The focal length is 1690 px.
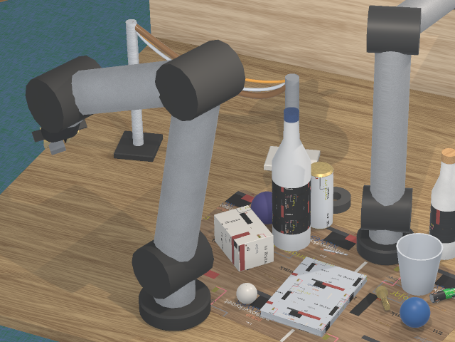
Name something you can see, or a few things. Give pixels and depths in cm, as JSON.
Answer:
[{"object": "ball", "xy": [414, 312], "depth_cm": 310.6}, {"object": "box", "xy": [244, 238], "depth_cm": 327.9}]

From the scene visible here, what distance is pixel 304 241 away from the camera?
334.9cm

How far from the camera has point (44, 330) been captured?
317.5 cm

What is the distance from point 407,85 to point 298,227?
0.380 metres

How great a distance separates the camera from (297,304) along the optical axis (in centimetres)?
318.4

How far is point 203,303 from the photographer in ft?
10.367

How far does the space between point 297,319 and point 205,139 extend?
447 mm

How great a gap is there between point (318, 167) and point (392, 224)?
0.199 meters

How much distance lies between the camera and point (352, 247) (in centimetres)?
335.5

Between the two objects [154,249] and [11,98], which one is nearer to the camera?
[154,249]

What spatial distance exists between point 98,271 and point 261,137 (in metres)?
0.578

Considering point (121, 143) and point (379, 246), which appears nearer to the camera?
point (379, 246)

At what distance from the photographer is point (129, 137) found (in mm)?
3688

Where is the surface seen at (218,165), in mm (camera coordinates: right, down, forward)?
(-19, -11, 3613)

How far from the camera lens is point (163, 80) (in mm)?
2831

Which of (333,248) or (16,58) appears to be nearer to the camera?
(333,248)

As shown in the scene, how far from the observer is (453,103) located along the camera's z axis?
12.481 ft

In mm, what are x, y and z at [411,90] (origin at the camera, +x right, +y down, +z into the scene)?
(421, -182, 3855)
